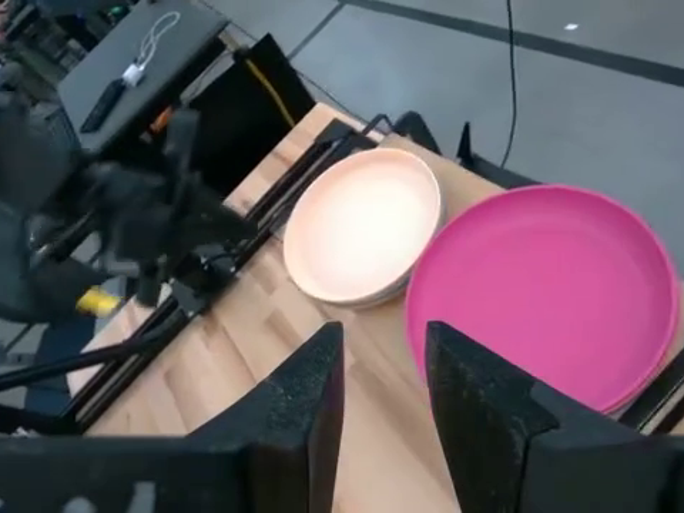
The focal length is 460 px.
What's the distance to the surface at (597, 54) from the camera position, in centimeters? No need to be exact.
185 cm

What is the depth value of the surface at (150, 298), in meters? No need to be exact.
0.45 m

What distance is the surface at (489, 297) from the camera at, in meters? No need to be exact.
0.40 m

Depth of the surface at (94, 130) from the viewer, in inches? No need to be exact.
48 in

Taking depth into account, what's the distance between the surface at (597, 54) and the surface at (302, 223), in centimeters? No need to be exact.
187 cm

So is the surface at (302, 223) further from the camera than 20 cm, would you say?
yes

